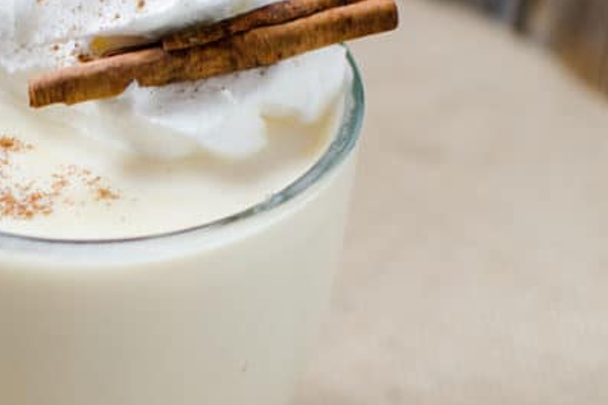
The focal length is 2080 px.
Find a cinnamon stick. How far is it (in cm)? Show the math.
Location: (214, 52)
Edges: (28, 95), (396, 15)
Apparent size = √((396 − 28)² + (95 − 15)²) = 377 px
True size ≈ 5.9 cm
Distance = focal length × true size / apparent size = 2080 × 5.9 / 377 = 32.6 cm
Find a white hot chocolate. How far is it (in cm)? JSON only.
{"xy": [73, 317], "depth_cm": 31.5}
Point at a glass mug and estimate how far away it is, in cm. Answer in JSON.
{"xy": [44, 331], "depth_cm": 31.9}
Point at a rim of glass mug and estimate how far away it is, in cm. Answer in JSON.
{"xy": [19, 241], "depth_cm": 30.8}
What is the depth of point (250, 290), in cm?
32.3
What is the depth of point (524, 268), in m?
0.44
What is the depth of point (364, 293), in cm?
43.5
